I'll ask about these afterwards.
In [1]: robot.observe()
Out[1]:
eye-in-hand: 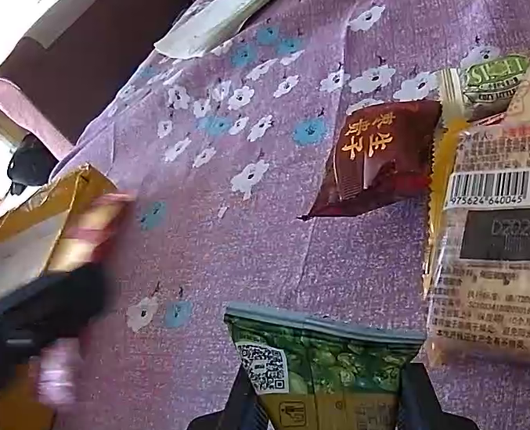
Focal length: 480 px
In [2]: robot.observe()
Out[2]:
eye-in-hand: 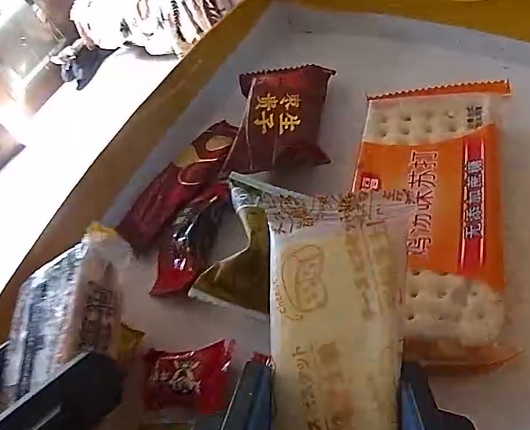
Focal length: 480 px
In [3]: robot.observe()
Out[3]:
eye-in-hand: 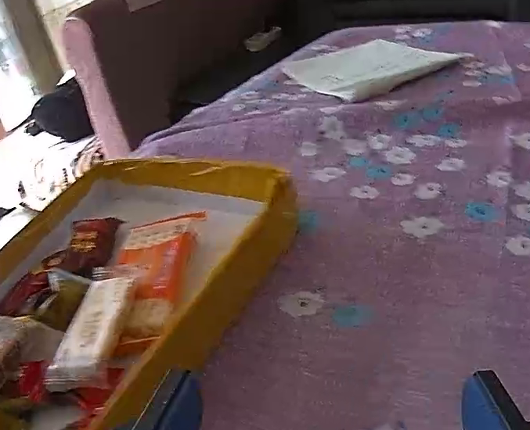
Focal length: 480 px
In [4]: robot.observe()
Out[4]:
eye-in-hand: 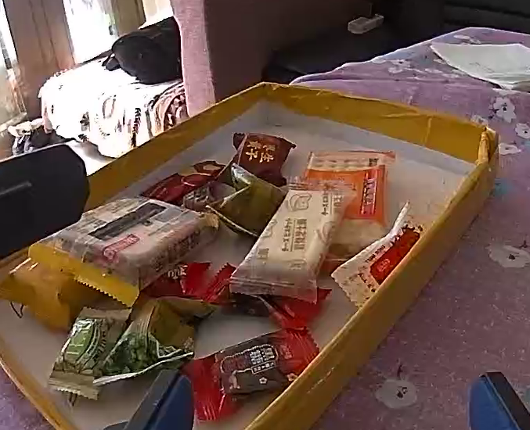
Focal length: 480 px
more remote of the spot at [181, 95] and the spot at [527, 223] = the spot at [181, 95]
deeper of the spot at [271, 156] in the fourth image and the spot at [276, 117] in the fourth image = the spot at [276, 117] in the fourth image
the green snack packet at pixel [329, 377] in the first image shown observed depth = 4.0 inches
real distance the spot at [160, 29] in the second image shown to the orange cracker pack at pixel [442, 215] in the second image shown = 76.6 inches
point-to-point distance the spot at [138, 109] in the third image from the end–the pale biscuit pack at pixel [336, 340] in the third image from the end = 7.4 inches
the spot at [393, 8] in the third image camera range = 57.7 inches
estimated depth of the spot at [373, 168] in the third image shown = 15.5 inches
